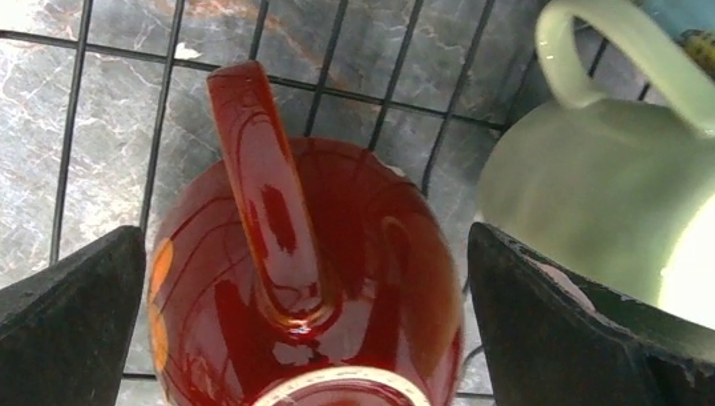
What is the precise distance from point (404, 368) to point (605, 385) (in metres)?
0.07

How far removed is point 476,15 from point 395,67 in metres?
0.04

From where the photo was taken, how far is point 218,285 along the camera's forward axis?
0.15m

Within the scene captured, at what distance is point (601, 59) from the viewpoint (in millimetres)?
249

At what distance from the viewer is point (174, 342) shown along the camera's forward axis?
0.504ft

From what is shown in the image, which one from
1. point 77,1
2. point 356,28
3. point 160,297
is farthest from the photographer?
point 356,28

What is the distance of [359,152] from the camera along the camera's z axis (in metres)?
0.19

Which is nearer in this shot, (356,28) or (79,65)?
(79,65)

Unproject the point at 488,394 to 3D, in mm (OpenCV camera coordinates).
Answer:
(70, 103, 322)

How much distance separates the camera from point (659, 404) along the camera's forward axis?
2.84 inches

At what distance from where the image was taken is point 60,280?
101mm

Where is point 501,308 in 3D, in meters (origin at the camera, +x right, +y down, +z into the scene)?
(0.030, 0.022, 0.127)

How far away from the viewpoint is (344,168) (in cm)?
17.7

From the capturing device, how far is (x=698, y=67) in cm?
16.2

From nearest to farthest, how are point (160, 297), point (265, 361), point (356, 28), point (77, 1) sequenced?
1. point (265, 361)
2. point (160, 297)
3. point (77, 1)
4. point (356, 28)

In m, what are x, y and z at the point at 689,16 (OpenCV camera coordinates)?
(0.094, -0.053, 0.168)

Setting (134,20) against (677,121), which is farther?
(134,20)

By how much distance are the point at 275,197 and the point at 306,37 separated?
9.8 centimetres

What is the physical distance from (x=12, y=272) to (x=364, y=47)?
0.545 feet

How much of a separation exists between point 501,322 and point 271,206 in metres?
0.06

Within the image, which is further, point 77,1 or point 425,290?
point 77,1

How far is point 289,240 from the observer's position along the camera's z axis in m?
0.14

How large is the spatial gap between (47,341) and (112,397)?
0.04 m
